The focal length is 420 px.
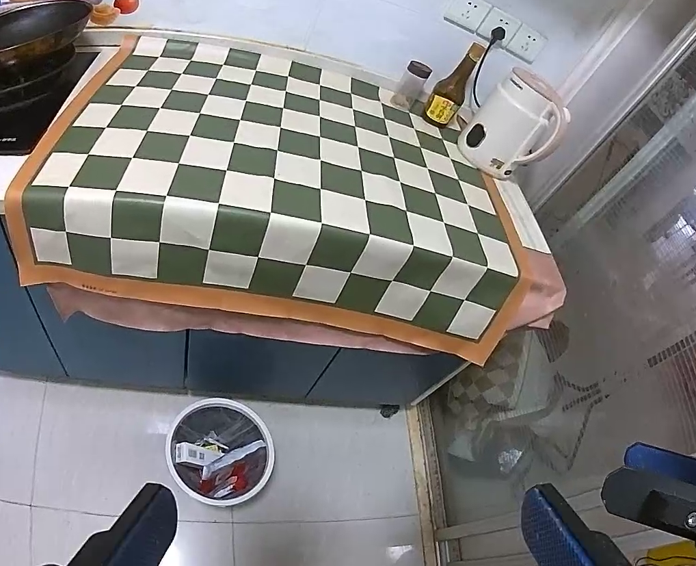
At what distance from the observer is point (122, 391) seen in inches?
41.94

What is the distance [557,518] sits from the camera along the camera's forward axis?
0.268ft

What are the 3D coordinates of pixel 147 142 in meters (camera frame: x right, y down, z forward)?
(-0.307, -0.233, 0.580)

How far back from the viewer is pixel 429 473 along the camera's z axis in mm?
1262

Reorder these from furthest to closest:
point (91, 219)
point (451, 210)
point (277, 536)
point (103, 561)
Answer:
point (277, 536)
point (451, 210)
point (91, 219)
point (103, 561)

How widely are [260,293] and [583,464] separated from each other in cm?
76.1

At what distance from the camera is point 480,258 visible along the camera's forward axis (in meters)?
0.694

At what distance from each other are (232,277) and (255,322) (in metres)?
0.125

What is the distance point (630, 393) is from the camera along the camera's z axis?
0.685 m

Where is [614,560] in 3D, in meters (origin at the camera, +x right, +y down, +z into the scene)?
(0.059, 0.056, 0.062)

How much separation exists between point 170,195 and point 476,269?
0.487 metres

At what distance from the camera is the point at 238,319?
2.337 ft

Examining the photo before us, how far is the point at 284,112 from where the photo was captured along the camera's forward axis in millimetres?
749

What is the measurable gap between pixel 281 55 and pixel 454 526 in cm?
134.1

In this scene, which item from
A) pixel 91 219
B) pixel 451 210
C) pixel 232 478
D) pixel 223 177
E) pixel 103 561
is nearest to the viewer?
pixel 103 561

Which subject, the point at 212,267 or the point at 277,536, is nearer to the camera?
the point at 212,267

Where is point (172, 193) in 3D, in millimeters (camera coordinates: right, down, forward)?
(-237, -131, 534)

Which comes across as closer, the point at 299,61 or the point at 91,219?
the point at 91,219

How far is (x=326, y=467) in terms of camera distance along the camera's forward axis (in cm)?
117.0

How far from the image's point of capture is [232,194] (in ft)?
1.870

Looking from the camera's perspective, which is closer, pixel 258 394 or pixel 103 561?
pixel 103 561

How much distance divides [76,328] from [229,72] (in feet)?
2.022

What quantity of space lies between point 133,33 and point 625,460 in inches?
42.89
